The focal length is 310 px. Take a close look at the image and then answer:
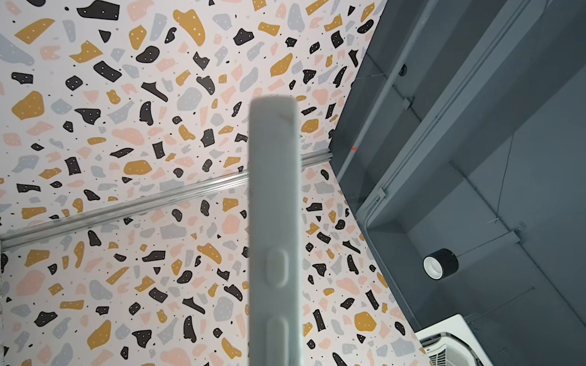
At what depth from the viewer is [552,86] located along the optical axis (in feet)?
7.425

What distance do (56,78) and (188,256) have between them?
1.555 feet

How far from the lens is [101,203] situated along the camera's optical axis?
766 mm

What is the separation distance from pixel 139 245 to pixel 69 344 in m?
0.253

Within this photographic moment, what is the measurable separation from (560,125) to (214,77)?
8.217 feet

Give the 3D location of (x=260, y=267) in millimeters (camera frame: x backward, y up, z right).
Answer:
(-63, -17, -7)

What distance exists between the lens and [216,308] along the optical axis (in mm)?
761

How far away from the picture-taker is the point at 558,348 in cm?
235.0

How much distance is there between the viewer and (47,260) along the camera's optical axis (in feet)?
2.317

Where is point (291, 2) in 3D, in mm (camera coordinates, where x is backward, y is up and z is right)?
(-639, 328, -7)

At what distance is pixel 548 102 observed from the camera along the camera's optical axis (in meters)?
2.295

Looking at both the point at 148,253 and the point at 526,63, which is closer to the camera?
the point at 148,253

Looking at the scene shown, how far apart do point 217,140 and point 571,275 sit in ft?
8.758

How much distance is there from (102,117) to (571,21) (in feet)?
8.791

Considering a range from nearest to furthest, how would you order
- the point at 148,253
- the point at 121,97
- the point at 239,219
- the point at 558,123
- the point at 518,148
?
the point at 121,97 → the point at 148,253 → the point at 239,219 → the point at 558,123 → the point at 518,148

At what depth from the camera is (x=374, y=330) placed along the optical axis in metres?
0.857

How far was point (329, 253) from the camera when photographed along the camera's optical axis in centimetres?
93.8

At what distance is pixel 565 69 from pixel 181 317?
267.0cm

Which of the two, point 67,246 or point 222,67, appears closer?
point 222,67

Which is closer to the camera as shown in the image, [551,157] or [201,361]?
[201,361]

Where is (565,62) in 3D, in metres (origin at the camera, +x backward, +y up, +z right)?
(-2.190, 0.709, 1.725)

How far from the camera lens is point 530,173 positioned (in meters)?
2.437

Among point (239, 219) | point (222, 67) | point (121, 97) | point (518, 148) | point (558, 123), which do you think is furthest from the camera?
point (518, 148)
